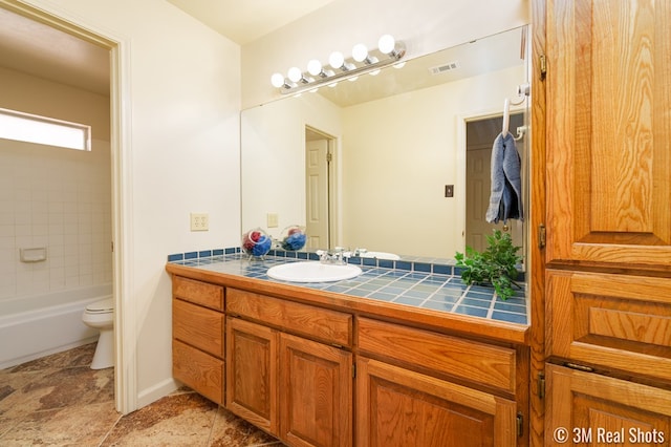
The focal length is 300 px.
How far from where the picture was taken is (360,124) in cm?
175

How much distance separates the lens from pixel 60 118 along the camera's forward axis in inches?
106

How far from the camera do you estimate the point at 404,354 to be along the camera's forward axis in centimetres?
97

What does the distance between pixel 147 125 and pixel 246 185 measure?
0.71m

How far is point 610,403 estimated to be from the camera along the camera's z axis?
0.71m

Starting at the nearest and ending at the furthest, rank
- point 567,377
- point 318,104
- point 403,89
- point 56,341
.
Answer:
1. point 567,377
2. point 403,89
3. point 318,104
4. point 56,341

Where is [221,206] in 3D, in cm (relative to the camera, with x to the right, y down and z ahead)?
(-79, -12, 208)

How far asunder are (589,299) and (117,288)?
6.58 ft

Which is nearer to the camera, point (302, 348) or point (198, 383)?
point (302, 348)

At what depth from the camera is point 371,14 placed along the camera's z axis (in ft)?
5.20

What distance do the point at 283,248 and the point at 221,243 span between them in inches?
17.9

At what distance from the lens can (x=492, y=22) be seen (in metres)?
1.29

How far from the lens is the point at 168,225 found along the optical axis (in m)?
1.78

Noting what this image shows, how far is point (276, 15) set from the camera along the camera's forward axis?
184cm

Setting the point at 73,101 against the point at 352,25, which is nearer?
the point at 352,25

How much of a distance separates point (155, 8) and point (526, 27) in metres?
1.92

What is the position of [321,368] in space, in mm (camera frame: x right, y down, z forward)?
(-55, 562, 1161)

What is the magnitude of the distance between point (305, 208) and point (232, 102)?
957 millimetres

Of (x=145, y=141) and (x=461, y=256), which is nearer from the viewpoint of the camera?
(x=461, y=256)

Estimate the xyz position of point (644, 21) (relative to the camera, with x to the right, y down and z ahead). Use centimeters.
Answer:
(68, -44, 66)

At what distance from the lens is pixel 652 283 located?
660 mm

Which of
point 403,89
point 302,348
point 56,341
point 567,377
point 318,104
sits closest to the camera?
point 567,377

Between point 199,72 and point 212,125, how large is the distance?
0.33 metres
